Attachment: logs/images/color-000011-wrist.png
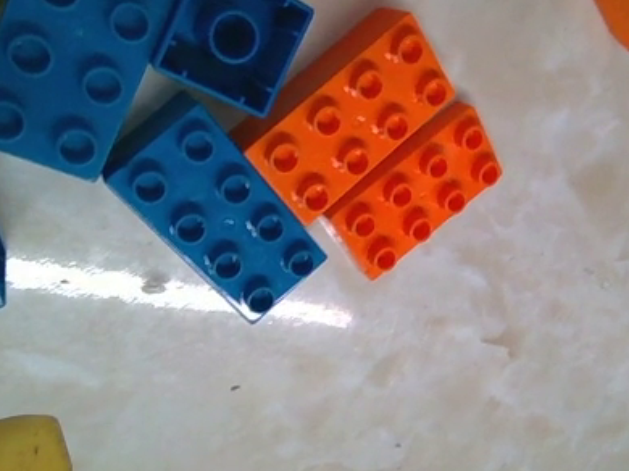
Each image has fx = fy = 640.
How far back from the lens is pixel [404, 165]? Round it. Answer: 21 centimetres
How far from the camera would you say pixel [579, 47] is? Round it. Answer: 23 centimetres
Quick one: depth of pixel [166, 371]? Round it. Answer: 21 centimetres
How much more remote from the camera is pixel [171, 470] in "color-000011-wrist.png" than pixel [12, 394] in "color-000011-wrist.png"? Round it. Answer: 3 centimetres
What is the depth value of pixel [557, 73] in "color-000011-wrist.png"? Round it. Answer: 23 centimetres
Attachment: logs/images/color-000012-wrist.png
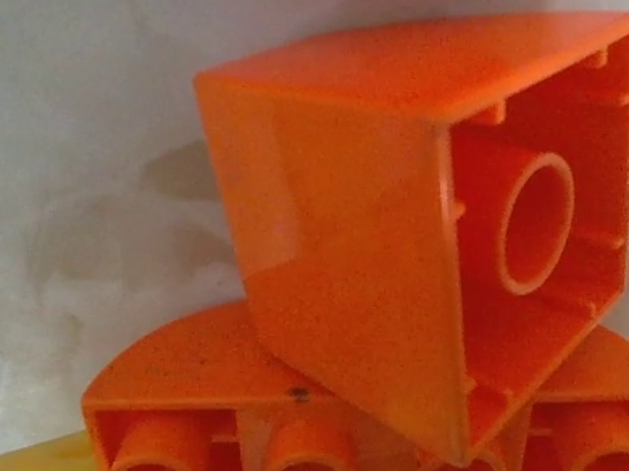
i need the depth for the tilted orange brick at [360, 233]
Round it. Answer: 5 centimetres
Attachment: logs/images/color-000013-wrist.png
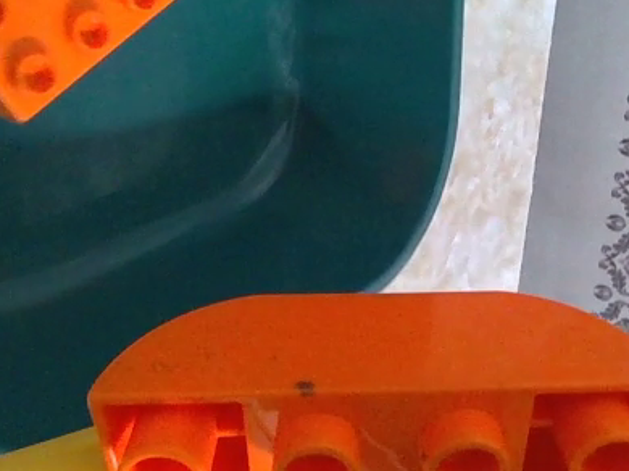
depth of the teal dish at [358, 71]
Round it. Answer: 21 centimetres
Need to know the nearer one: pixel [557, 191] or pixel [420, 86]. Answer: pixel [420, 86]
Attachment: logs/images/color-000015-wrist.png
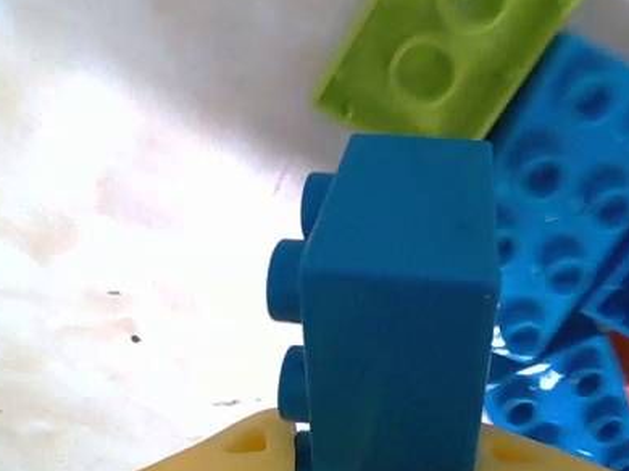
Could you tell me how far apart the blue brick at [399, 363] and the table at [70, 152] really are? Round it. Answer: 10 centimetres
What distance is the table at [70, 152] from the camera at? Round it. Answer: 13 centimetres
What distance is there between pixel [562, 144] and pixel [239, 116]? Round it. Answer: 6 centimetres
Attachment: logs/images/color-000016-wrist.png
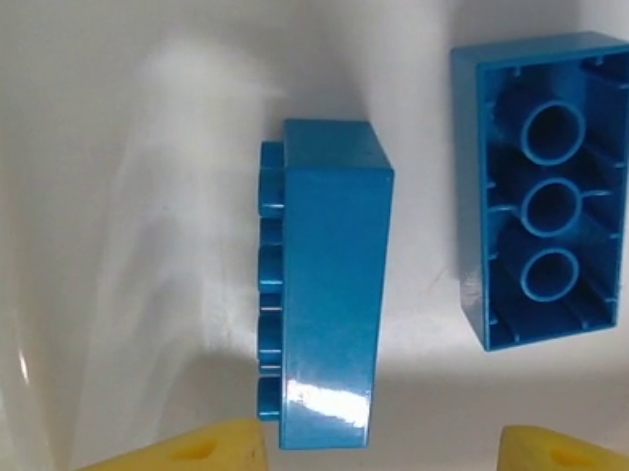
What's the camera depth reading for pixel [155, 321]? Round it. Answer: 16 centimetres
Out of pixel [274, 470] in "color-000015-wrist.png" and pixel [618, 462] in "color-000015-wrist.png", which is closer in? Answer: pixel [274, 470] in "color-000015-wrist.png"
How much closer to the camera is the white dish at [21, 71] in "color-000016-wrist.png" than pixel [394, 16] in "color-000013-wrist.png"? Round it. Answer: 6 centimetres
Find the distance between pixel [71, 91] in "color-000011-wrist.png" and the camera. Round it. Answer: 15 centimetres
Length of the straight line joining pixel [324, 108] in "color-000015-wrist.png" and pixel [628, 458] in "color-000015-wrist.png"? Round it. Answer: 11 centimetres
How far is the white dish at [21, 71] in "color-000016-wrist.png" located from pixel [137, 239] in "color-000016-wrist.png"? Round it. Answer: 4 centimetres
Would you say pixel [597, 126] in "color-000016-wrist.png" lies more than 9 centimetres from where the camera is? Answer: yes
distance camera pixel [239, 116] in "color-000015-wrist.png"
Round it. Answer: 13 centimetres
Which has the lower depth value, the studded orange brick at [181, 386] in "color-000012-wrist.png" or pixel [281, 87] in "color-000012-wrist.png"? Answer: pixel [281, 87] in "color-000012-wrist.png"
